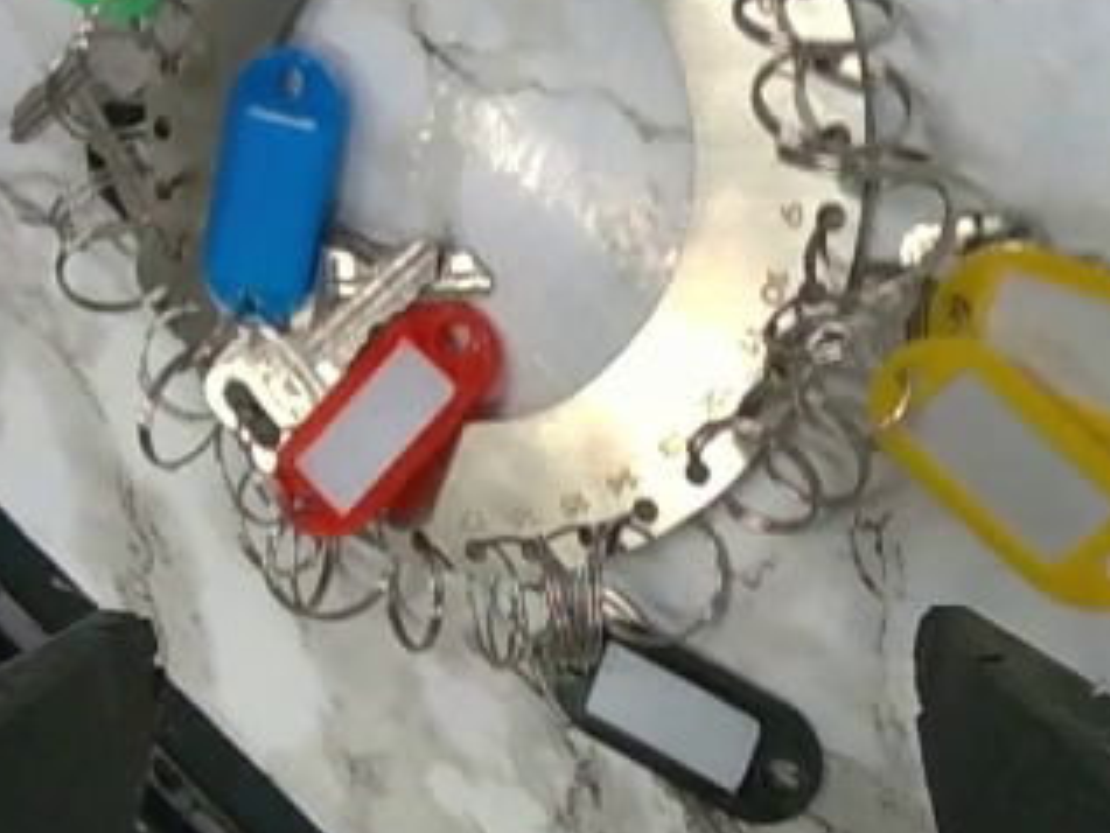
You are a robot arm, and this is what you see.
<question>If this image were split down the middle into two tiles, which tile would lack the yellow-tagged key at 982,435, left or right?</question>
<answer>Left</answer>
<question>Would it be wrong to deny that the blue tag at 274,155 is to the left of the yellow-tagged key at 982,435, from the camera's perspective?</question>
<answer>Yes</answer>
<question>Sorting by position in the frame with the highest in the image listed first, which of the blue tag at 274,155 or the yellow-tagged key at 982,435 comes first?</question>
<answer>The blue tag</answer>
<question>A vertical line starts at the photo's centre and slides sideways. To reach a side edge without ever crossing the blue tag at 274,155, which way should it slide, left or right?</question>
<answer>Right</answer>
